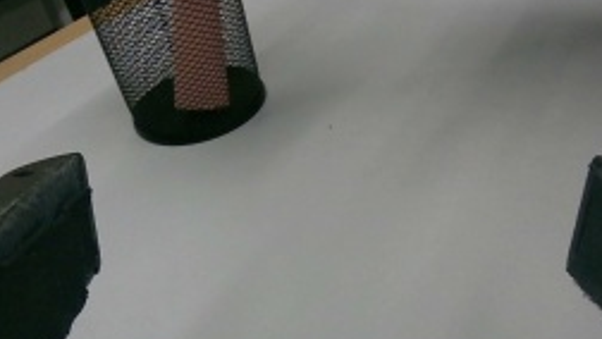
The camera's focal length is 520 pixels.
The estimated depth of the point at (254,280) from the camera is 20.3 centimetres.
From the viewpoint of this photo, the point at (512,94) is 28.0 centimetres away.
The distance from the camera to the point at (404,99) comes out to 29.3 centimetres.
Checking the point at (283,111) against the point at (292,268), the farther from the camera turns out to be the point at (283,111).
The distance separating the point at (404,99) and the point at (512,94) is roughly 5.6 centimetres.
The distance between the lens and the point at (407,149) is 25.6 centimetres.
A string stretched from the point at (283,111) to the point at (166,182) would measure 8.1 centimetres.
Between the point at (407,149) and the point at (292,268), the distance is 9.0 centimetres.
